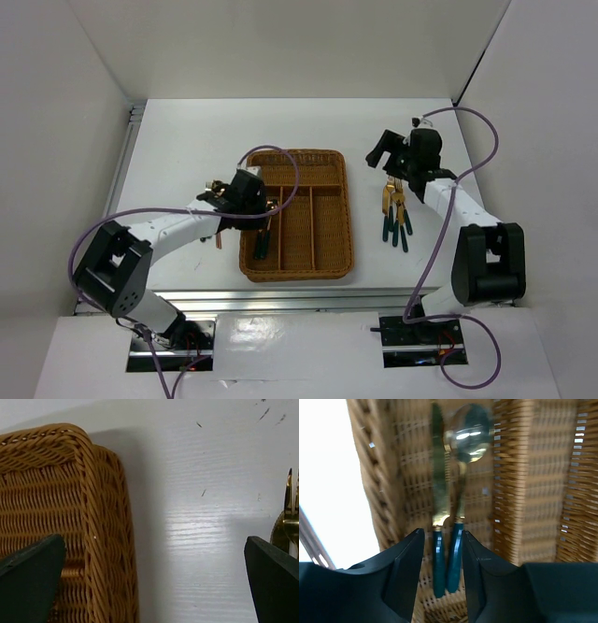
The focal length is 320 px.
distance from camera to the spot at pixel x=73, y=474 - 32.5 cm
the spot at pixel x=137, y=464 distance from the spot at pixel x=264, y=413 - 12.3 cm
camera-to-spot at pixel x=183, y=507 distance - 27.9 cm
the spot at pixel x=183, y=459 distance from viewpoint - 28.0 cm
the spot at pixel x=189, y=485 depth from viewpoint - 27.7 cm
